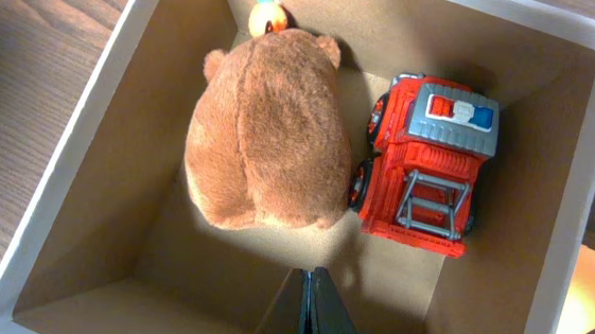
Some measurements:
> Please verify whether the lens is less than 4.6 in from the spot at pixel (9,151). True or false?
False
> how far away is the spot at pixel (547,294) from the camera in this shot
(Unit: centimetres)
11.7 cm
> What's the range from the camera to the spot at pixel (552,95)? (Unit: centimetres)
15.3 cm
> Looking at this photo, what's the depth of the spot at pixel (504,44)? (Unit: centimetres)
15.1 cm
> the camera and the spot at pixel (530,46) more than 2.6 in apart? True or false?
True
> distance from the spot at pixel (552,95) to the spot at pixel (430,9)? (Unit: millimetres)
69 mm
